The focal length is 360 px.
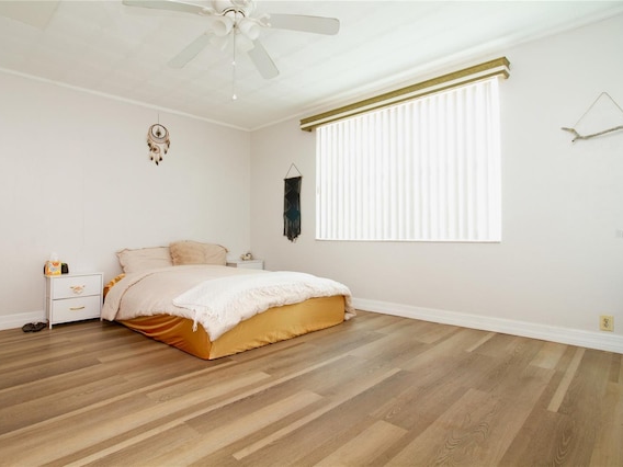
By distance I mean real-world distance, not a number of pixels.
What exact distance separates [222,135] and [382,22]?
10.4 ft

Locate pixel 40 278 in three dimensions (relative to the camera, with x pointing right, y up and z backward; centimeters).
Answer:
(-283, -48, -367)

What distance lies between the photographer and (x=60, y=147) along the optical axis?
384 cm

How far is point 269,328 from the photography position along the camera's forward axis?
288 centimetres

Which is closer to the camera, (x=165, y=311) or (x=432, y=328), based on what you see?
(x=165, y=311)

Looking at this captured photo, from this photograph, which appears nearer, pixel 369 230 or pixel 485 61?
pixel 485 61

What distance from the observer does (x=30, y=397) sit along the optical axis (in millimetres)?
1907

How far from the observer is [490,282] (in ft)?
10.8

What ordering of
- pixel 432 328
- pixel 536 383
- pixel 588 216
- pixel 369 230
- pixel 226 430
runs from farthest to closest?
pixel 369 230
pixel 432 328
pixel 588 216
pixel 536 383
pixel 226 430

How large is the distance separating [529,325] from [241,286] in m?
2.43

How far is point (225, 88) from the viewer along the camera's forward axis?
4.04m

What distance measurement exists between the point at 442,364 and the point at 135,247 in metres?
3.70

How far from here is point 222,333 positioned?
249cm

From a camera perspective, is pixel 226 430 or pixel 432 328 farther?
pixel 432 328

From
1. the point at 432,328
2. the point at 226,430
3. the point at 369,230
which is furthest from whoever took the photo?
the point at 369,230

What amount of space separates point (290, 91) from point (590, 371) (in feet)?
12.2

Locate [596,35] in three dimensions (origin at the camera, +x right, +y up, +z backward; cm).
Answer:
(219, 153, -281)

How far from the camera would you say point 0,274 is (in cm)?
346

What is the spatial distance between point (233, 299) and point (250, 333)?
1.03 feet

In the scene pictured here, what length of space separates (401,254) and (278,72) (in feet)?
7.36

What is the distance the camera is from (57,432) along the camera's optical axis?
5.12ft

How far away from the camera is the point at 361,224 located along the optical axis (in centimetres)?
435

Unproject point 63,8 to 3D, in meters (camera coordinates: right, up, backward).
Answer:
(-1.82, 1.65, -2.58)
